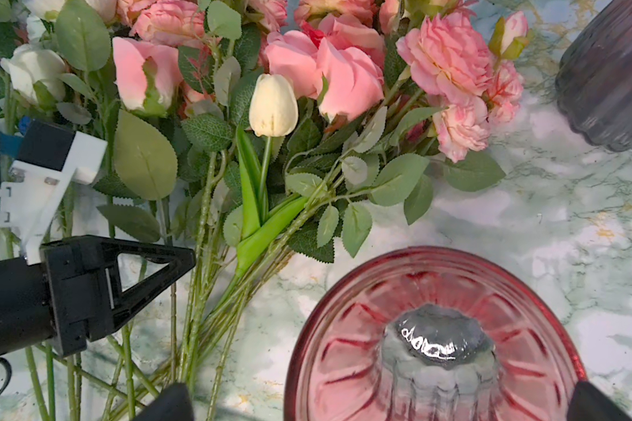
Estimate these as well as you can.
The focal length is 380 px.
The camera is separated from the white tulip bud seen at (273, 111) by 281mm.
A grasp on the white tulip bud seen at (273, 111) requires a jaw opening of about 34mm.
